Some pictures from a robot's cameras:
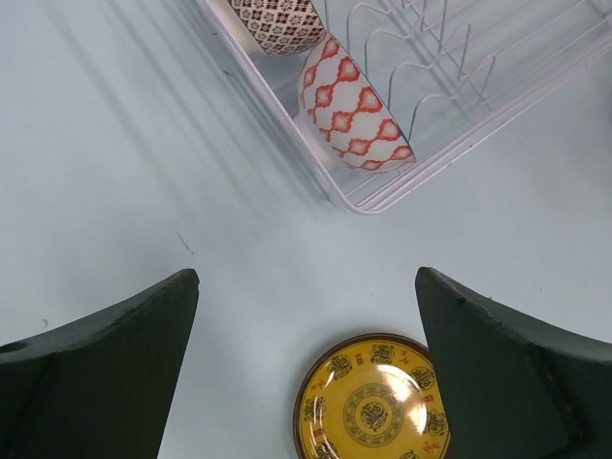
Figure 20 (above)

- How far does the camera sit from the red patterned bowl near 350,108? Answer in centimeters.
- about 23.0cm
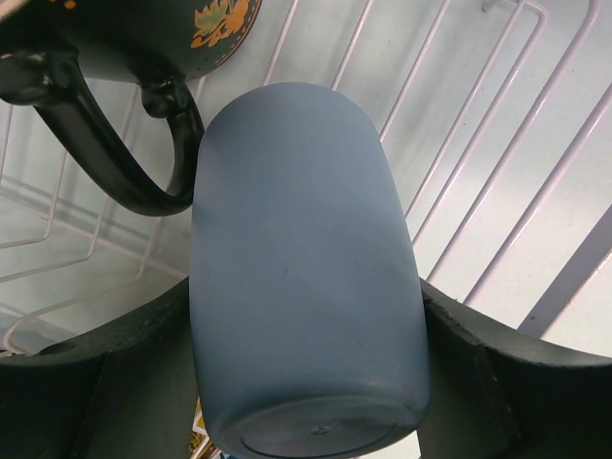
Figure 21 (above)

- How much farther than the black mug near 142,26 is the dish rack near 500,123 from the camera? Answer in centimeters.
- about 9.9cm
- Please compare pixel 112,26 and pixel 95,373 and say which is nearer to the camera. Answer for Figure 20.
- pixel 95,373
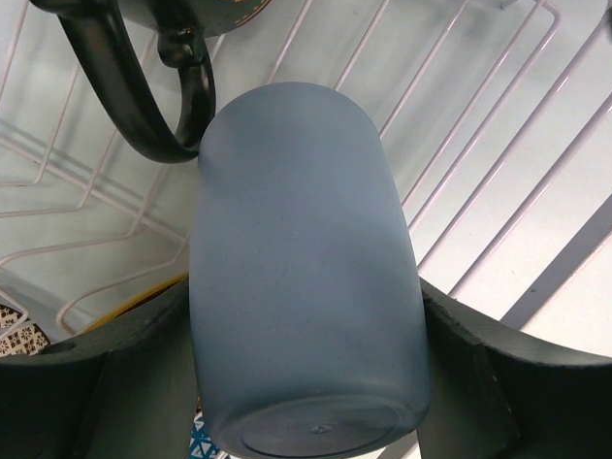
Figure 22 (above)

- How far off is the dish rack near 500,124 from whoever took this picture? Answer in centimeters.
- about 20.0cm
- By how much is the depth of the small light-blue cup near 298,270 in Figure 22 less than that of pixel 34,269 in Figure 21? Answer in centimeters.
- 15.4cm
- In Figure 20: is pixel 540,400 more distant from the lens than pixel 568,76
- nope
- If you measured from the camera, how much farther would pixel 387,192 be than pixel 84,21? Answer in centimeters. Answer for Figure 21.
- about 3.2cm
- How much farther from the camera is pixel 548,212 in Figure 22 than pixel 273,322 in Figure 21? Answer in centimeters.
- 13.4cm
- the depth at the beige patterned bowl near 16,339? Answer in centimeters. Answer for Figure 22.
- about 26.1cm
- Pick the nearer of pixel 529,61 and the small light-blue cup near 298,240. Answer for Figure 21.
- the small light-blue cup near 298,240
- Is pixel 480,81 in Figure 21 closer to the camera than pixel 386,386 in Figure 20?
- yep
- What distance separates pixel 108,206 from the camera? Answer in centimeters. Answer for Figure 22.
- about 22.6cm
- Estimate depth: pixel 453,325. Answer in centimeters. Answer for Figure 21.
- about 8.7cm
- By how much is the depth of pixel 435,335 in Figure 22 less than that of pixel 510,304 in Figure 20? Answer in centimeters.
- 26.1cm
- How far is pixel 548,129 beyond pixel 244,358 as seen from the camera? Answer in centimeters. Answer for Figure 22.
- about 12.1cm
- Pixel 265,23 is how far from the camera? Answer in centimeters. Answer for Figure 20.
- about 27.5cm
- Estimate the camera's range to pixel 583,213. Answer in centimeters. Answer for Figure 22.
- about 21.3cm
